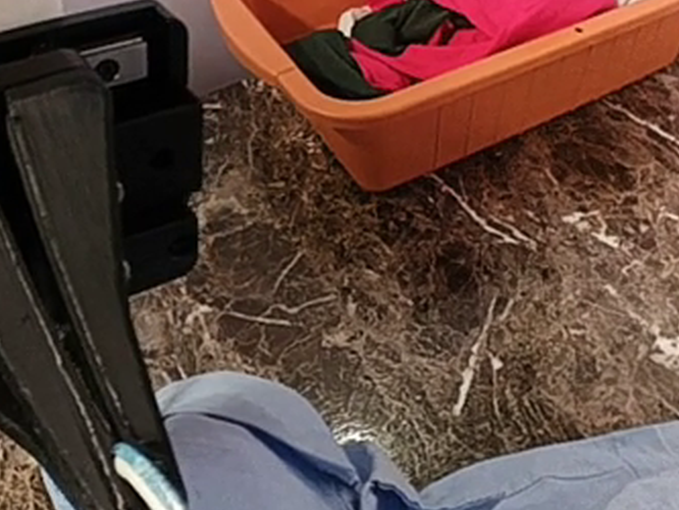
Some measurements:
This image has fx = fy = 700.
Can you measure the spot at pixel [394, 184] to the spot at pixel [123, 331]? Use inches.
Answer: 15.8 in
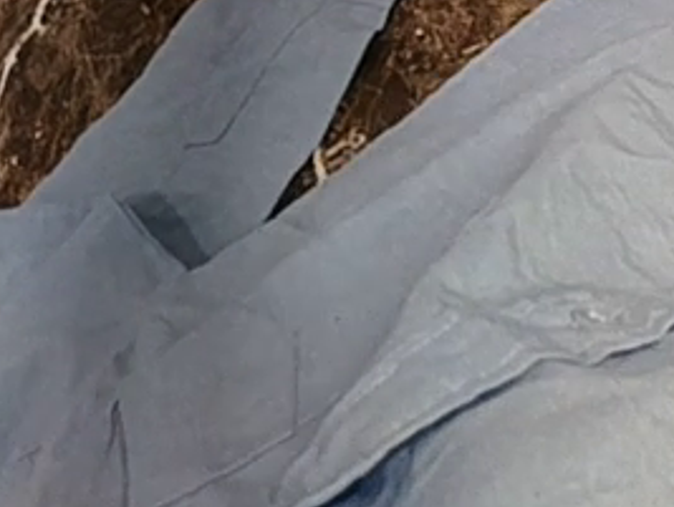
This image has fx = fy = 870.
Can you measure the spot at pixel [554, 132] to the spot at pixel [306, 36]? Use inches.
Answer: 6.1 in
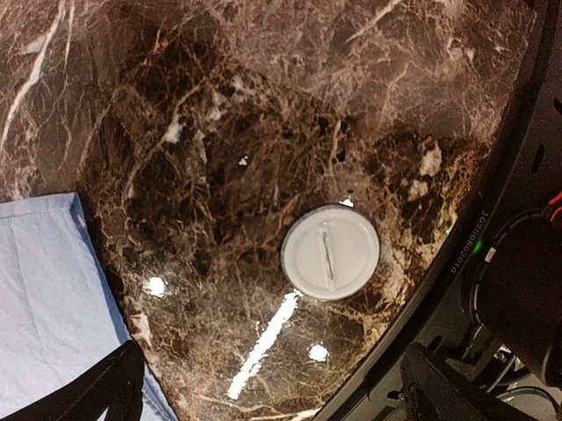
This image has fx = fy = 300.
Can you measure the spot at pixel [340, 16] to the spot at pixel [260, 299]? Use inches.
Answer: 5.0 in
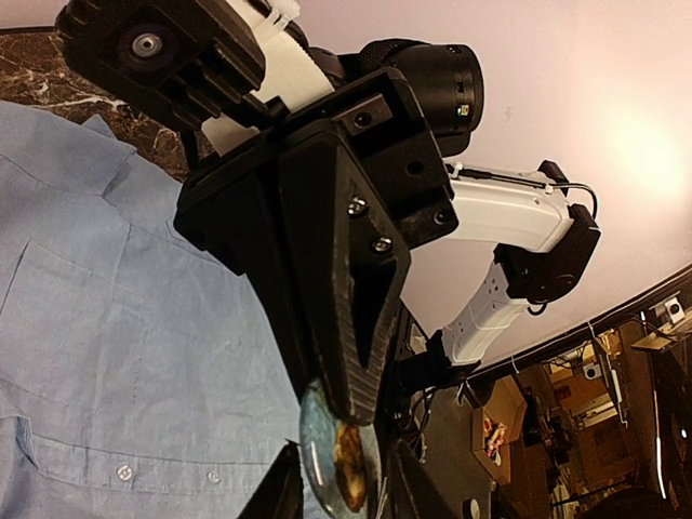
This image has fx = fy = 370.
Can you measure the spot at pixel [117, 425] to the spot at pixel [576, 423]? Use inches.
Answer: 173.6 in
